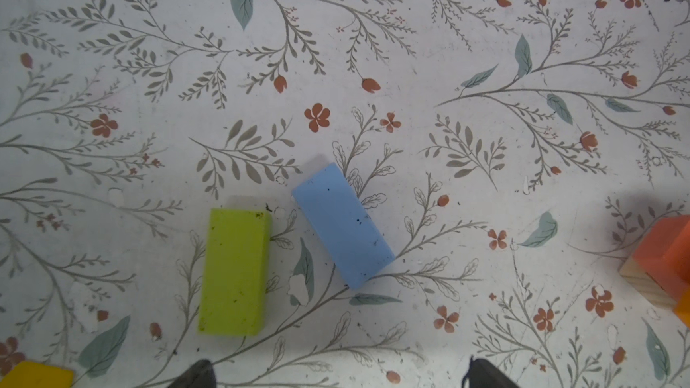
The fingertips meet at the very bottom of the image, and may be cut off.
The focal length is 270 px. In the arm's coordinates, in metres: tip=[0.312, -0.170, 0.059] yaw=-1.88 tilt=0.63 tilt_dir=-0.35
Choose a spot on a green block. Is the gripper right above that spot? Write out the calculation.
Green block: at (238, 228)
Where the gripper would land: (339, 337)
Offset right in the image ≈ -0.053 m
Offset up in the image ≈ 0.055 m
Image right, in the arm's axes = (cos(yaw), sin(yaw)) = (cos(-1.88), sin(-1.88)) = (-0.304, -0.953)
Image up, in the arm's axes = (-sin(yaw), cos(yaw)) = (0.953, -0.304)
Move = offset right × image right + offset up × image up = -0.053 × (-0.304, -0.953) + 0.055 × (0.953, -0.304) = (0.069, 0.034) m
Target = tip + move = (0.312, -0.170) + (0.069, 0.034) = (0.381, -0.136) m
Length of the move = √(0.069² + 0.034²) = 0.077 m
Lined up (within 0.02 m)? 0.077 ≥ 0.02, so no
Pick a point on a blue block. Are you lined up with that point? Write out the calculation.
Blue block: at (326, 197)
Where the gripper would land: (339, 337)
Offset right in the image ≈ -0.007 m
Offset up in the image ≈ 0.071 m
Image right, in the arm's axes = (cos(yaw), sin(yaw)) = (cos(-1.88), sin(-1.88)) = (-0.304, -0.953)
Image up, in the arm's axes = (-sin(yaw), cos(yaw)) = (0.953, -0.304)
Move = offset right × image right + offset up × image up = -0.007 × (-0.304, -0.953) + 0.071 × (0.953, -0.304) = (0.070, -0.015) m
Target = tip + move = (0.312, -0.170) + (0.070, -0.015) = (0.382, -0.185) m
Length of the move = √(0.070² + (-0.015)²) = 0.072 m
Lined up (within 0.02 m)? 0.072 ≥ 0.02, so no
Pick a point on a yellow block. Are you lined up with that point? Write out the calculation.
Yellow block: at (28, 385)
Where the gripper would land: (339, 337)
Offset right in the image ≈ -0.155 m
Offset up in the image ≈ -0.018 m
Image right, in the arm's axes = (cos(yaw), sin(yaw)) = (cos(-1.88), sin(-1.88)) = (-0.304, -0.953)
Image up, in the arm's axes = (-sin(yaw), cos(yaw)) = (0.953, -0.304)
Move = offset right × image right + offset up × image up = -0.155 × (-0.304, -0.953) + (-0.018) × (0.953, -0.304) = (0.030, 0.153) m
Target = tip + move = (0.312, -0.170) + (0.030, 0.153) = (0.342, -0.017) m
Length of the move = √(0.030² + 0.153²) = 0.156 m
Lined up (within 0.02 m)? 0.156 ≥ 0.02, so no
